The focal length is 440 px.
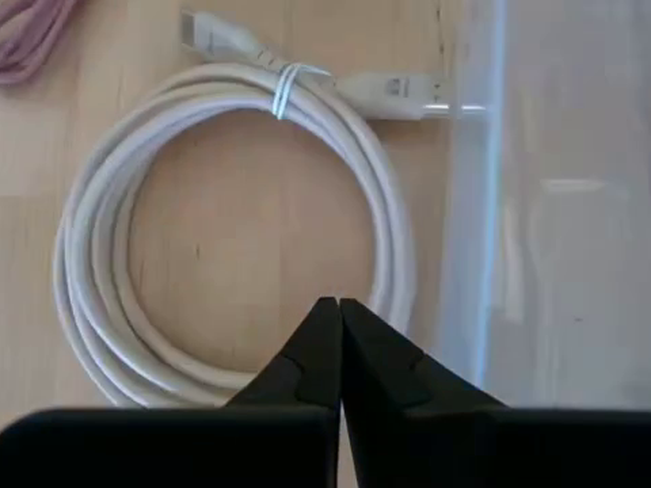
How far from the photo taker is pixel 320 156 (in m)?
0.18

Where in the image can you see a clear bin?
[587, 204]

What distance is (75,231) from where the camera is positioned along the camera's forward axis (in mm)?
178

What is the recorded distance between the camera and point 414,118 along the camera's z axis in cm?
16.8

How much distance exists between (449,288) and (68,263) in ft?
0.51

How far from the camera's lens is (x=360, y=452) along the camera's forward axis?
83 mm

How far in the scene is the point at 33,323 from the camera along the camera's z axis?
17.8 centimetres

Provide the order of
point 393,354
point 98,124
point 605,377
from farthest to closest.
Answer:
point 98,124 > point 605,377 > point 393,354

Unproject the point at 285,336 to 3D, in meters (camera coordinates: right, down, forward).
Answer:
(-0.016, 0.036, 0.171)

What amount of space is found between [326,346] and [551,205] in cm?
13.1

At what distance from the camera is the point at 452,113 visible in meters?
0.18

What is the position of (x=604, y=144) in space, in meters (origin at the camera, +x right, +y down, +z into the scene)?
(0.107, -0.038, 0.174)

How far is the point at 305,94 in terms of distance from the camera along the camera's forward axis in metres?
0.16

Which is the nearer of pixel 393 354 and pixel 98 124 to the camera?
pixel 393 354

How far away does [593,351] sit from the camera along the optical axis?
16.3 cm

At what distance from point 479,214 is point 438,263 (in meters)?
0.03

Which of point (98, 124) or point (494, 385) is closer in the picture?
point (494, 385)

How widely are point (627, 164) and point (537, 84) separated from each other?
1.78 inches

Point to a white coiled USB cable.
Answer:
(233, 256)
